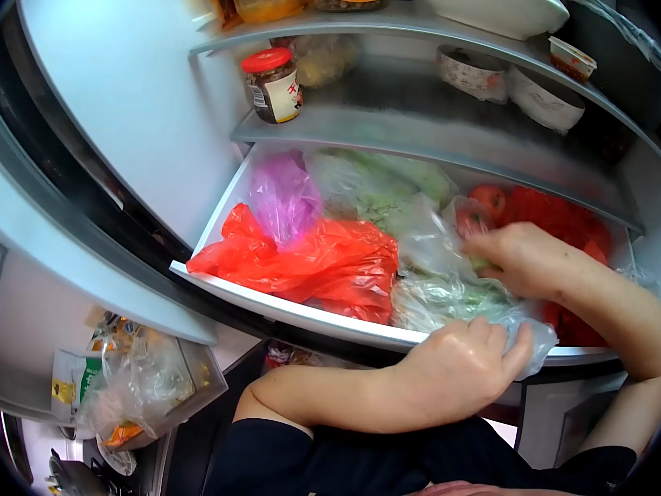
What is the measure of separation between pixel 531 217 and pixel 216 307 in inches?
20.84

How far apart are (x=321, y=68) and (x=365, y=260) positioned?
305 millimetres

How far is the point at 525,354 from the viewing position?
0.448 ft

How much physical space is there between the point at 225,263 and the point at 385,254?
0.163 meters

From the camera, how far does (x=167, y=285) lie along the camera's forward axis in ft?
0.903

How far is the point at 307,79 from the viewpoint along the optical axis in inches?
12.88

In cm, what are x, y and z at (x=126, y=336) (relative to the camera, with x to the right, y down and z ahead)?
(-25.6, 11.8, 23.1)

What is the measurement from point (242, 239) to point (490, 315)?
0.269 m

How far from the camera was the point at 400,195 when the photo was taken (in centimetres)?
31.2

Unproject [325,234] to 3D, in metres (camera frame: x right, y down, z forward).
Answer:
(-0.005, -0.013, 0.245)

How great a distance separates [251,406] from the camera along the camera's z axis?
0.251m

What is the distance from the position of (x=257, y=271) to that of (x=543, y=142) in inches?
17.57

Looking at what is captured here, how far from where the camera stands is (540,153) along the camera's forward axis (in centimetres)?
25.4

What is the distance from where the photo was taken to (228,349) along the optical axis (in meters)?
0.531

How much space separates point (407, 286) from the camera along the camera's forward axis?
247mm

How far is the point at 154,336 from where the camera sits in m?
0.264

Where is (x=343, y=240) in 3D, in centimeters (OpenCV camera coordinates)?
(1.3, -0.7, 24.0)

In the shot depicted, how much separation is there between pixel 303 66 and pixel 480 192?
0.345 meters
